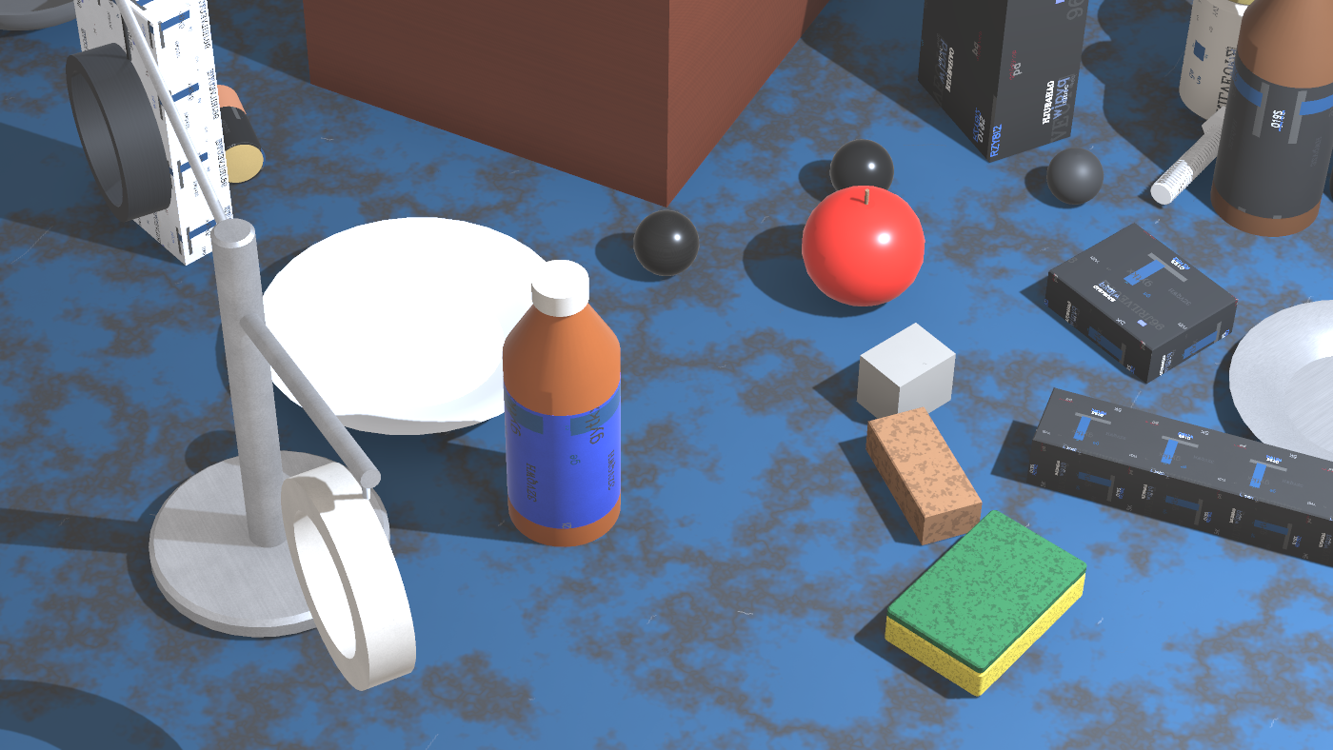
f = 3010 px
1. Between the ball at <1075, 176> and the box at <923, 475>, what's the distance? Give it in meters. Reply in plain English.
Measured in 3D, the distance from the ball at <1075, 176> to the box at <923, 475> is 0.27 meters.
2. How far does the camera sit from point <242, 574>? Give it in meters. Reply in plain English.
Relative to the camera, point <242, 574> sits at a depth of 1.63 meters.
3. Work out how far the bolt at <1190, 162> is from the camera's viewpoint. Give it in meters. Reply in plain English.
From the lens, the bolt at <1190, 162> is about 1.88 meters away.
4. what depth is the box at <923, 475> at
Give it in meters. Reply in plain English.
The box at <923, 475> appears at a camera distance of 1.68 meters.
5. What's the depth of the ball at <1075, 176> in this frame? Give it in meters. Reply in plain English.
The range from the camera to the ball at <1075, 176> is 1.85 meters.
6. Along the viewing direction, how far away is point <671, 117>? Give it in meters. Reply in plain English.
Along the camera's viewing axis, point <671, 117> is 1.83 meters out.
7. Please determine how far apart the bolt at <1190, 162> and point <242, 574> are. Give it in meters. Reply in plain English.
The distance from the bolt at <1190, 162> to point <242, 574> is 0.65 meters.
